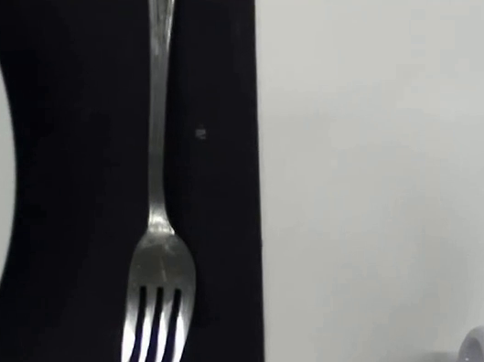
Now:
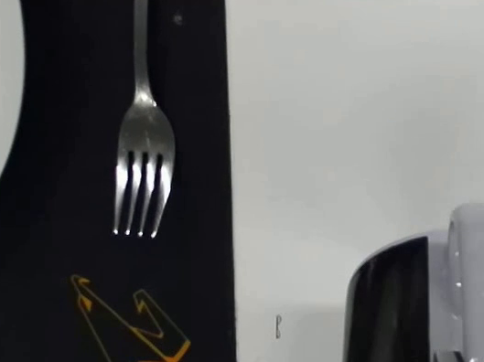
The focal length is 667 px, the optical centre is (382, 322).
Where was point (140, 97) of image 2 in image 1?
[155, 223]
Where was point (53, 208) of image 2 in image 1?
[51, 354]
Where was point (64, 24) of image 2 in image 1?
[68, 144]
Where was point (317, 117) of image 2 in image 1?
[364, 240]
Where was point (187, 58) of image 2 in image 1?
[210, 177]
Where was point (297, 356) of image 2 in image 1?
out of view
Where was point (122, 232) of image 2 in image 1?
out of view
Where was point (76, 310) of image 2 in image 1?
out of view
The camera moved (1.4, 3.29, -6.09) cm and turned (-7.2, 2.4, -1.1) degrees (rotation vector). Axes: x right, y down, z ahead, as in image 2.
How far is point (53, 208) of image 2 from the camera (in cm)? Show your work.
Same point in image 1: (51, 354)
Lens distortion: small
Corrected for the turn = (51, 354) rotated by (7.2, -2.4, 1.1) degrees = (15, 263)
Shift in y = 263 - 208 = 55 px
Pixels from centre = 263 - 322 = -59 px
Depth = (focal length * move down - pixels from centre * move ahead) / shift = (667 * 3.29 - (-59) * (-6.09)) / 55 = (2194.43 - 359.31) / 55 = 1835.12 / 55 = 33.4 cm
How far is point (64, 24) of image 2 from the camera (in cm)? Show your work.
Same point in image 1: (68, 144)
Lens distortion: small
Corrected for the turn = (68, 144) rotated by (7.2, -2.4, 1.1) degrees = (23, 39)
Shift in x = 23 - 64 = -41 px
Pixels from centre = 23 - 382 = -359 px
Depth = (focal length * move right - pixels from centre * move ahead) / shift = (667 * 1.4 - (-359) * (-6.09)) / (-41) = (933.8 - 2186.31) / (-41) = -1252.51 / (-41) = 30.5 cm
